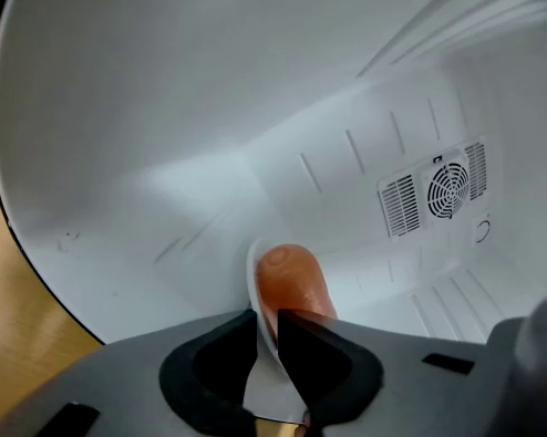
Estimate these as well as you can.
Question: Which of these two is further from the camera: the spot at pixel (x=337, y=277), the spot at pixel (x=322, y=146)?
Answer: The spot at pixel (x=337, y=277).

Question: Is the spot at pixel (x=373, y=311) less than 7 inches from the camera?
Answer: No.

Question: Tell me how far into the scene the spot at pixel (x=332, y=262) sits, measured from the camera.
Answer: Roughly 10.0 inches.

